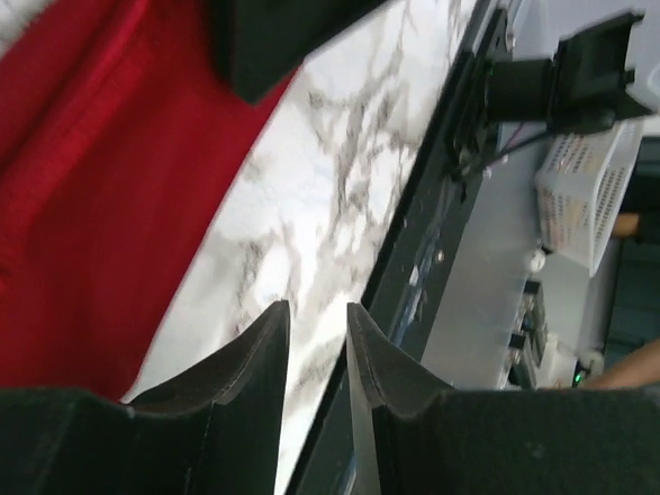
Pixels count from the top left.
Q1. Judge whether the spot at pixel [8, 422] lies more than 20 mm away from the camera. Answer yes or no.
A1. Yes

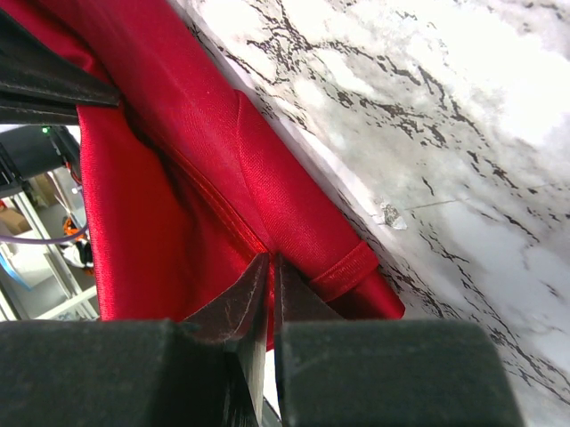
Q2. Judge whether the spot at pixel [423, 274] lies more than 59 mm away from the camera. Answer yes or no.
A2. Yes

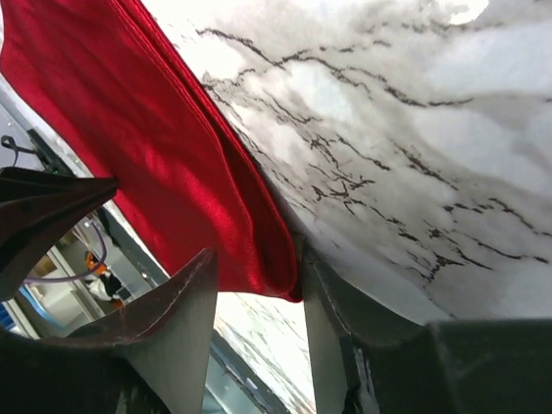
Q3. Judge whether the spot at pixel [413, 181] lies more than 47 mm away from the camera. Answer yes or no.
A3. Yes

